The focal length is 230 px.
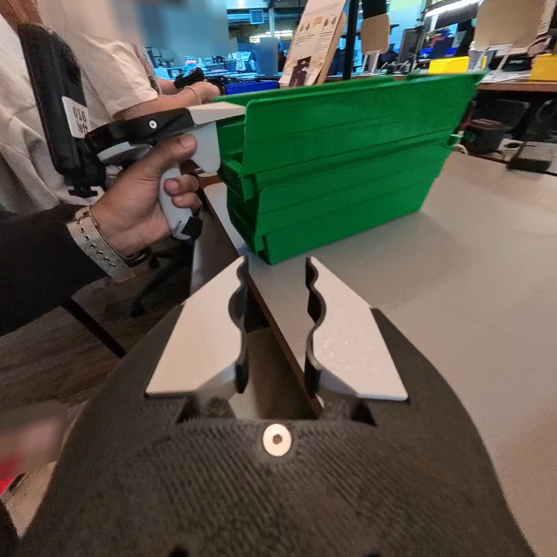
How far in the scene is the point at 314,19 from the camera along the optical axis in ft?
2.958

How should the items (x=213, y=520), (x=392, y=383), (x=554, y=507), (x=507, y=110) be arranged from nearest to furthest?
(x=213, y=520)
(x=392, y=383)
(x=554, y=507)
(x=507, y=110)

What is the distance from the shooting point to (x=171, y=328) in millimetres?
82

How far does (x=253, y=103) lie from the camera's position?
169mm

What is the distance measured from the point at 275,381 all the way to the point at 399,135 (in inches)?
12.35

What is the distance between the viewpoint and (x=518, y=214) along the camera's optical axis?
341 millimetres

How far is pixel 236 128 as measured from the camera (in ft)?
0.877

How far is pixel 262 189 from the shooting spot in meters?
0.220

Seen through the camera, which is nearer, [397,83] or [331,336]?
[331,336]

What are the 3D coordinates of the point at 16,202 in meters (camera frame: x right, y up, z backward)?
(-0.755, 0.220, -0.673)

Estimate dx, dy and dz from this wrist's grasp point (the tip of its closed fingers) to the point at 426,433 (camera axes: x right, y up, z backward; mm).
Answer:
(35, -51, 98)

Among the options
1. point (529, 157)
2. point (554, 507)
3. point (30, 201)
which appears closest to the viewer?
point (554, 507)

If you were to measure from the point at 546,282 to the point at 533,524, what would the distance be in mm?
225

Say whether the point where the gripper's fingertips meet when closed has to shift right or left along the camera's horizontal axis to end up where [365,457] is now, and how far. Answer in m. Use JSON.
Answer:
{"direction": "right", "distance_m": 0.018}

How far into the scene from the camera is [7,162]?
58.4cm

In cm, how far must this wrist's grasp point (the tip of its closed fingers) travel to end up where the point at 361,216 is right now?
20.4

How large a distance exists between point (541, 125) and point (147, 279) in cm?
242.0

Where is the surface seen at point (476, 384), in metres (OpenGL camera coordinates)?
(0.149, -0.080, -0.176)

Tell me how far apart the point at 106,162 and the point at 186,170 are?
0.263 ft

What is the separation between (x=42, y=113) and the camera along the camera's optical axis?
202 mm

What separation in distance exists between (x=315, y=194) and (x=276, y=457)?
0.243 meters

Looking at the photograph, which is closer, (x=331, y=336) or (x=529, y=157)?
(x=331, y=336)

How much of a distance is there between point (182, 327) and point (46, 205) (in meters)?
0.844

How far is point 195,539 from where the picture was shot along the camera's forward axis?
1.49 inches

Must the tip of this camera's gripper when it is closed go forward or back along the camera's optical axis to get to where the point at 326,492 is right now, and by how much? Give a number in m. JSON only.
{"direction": "back", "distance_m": 0.110}

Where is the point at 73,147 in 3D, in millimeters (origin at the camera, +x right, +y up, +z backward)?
(-189, 121, -216)

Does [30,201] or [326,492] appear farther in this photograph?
[30,201]
